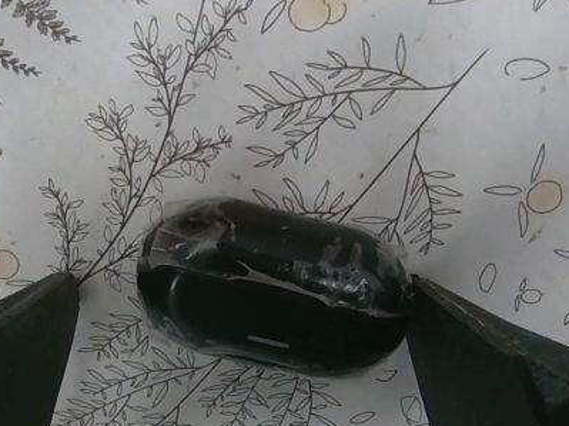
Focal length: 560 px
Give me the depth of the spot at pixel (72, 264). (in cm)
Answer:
14.5 cm
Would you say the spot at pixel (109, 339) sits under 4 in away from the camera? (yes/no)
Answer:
no
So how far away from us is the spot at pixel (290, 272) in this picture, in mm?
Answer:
122 mm
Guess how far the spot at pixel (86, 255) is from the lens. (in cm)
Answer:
14.5 cm
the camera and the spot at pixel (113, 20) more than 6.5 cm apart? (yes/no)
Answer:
yes
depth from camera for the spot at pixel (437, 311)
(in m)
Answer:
0.132 m
